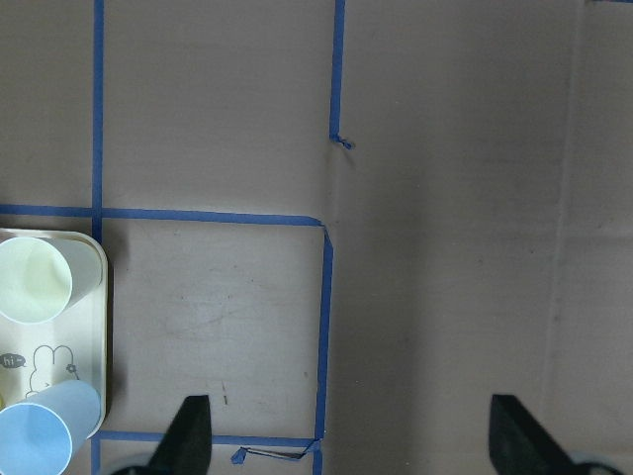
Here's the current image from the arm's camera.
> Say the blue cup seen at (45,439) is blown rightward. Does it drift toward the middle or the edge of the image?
the middle
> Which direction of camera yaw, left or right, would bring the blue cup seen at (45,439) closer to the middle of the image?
left
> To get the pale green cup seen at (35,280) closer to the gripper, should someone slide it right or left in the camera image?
right
